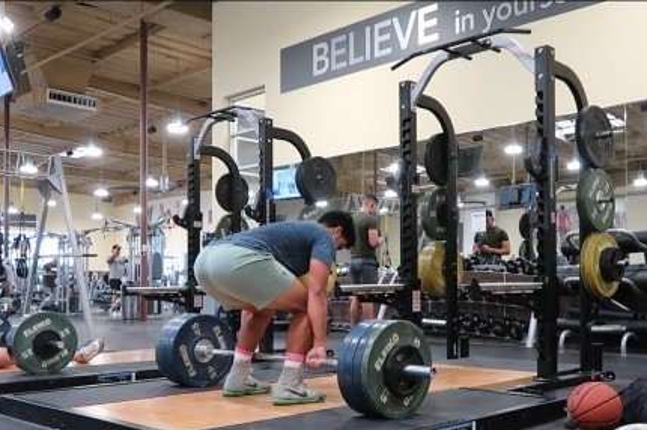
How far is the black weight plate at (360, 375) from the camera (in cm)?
255.3
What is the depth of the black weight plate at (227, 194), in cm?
549.6
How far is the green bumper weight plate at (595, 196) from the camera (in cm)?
378.1
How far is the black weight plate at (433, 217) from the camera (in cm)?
459.8
